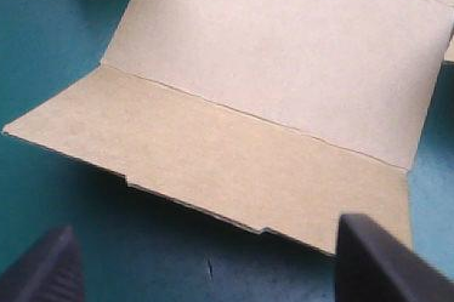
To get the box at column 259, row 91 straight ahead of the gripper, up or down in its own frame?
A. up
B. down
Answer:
B.
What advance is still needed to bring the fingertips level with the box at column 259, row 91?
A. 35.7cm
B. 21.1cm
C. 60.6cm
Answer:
B.
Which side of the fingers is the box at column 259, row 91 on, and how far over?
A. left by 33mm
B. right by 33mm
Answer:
B.
